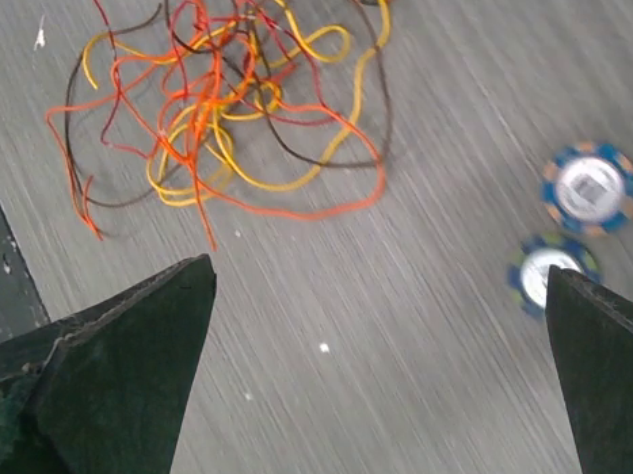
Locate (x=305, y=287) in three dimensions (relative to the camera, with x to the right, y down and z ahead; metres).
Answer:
(-0.005, 0.027, 0.324)

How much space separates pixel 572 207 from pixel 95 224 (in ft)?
0.97

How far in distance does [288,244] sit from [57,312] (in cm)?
19.4

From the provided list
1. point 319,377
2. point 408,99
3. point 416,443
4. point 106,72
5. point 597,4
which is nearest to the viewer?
point 597,4

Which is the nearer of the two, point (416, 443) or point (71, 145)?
point (416, 443)

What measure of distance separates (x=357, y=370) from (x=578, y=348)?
0.20 m

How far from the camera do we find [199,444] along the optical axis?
0.38 m

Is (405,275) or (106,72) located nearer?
(405,275)

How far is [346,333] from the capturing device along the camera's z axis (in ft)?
1.03

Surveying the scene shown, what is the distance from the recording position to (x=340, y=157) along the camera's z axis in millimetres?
303

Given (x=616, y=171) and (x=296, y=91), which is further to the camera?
(x=296, y=91)

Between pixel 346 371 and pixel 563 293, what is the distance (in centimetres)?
20.1

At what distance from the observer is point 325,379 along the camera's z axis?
324 mm

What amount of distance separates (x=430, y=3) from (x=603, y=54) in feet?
0.28

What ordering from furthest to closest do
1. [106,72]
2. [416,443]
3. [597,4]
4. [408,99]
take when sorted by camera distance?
[106,72] > [416,443] > [408,99] > [597,4]

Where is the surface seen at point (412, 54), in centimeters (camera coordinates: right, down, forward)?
(4.7, -8.8, 27.7)

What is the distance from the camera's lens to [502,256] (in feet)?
0.88

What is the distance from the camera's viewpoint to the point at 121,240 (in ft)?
1.27

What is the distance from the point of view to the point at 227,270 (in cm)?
34.9

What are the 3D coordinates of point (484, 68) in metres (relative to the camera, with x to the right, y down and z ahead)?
(0.078, -0.078, 0.260)

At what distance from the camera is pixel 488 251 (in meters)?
0.27

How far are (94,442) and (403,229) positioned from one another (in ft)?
0.69

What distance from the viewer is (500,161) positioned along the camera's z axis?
0.26 meters
